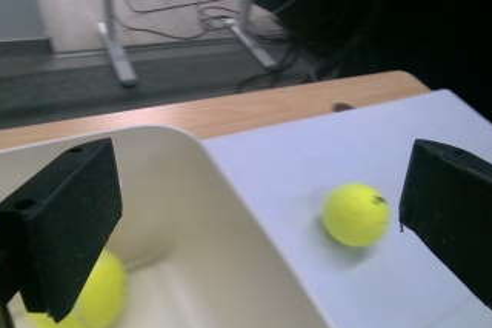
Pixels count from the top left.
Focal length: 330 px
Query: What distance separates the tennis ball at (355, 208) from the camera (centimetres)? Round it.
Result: 32 centimetres.
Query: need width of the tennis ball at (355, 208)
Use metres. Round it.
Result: 0.06 metres.
